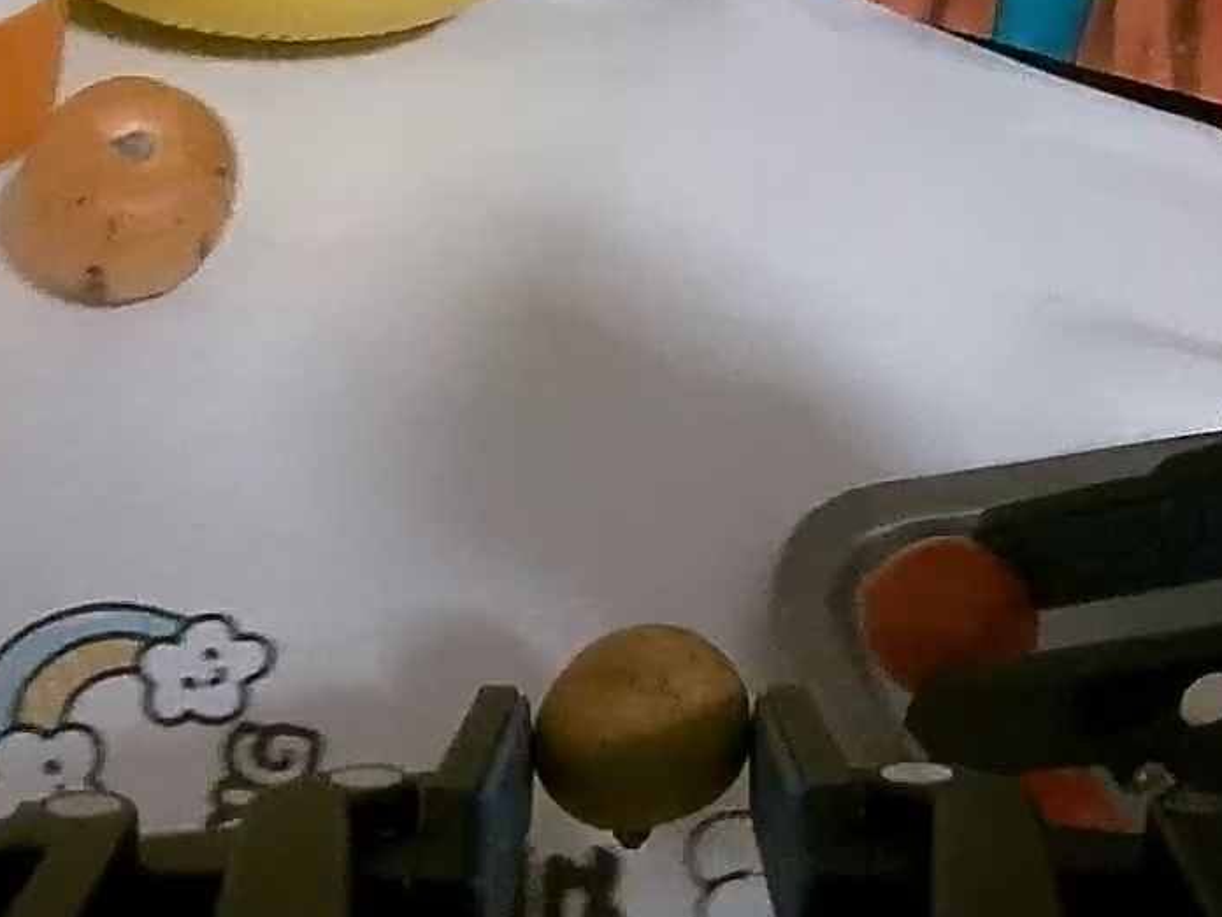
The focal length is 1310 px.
> Trimming the image from the top edge downward, which of the brown fruit near (123, 192) or the brown-yellow fruit near (650, 714) stays visible longer?
the brown-yellow fruit
> In a y-up frame laid over the photo, is the y component of the offset vector from the brown fruit near (123, 192) toward the brown-yellow fruit near (650, 714) negative or positive?
negative
> To push the brown fruit near (123, 192) toward the brown-yellow fruit near (650, 714), should I put my hand on the left or right side of the brown fruit near (123, 192), as seen from the camera?
left
> Between the claim that the brown-yellow fruit near (650, 714) is further left than the brown fruit near (123, 192) and the claim that the brown fruit near (123, 192) is further left than the brown-yellow fruit near (650, 714), which is correct, the first claim or the second claim?
the second claim
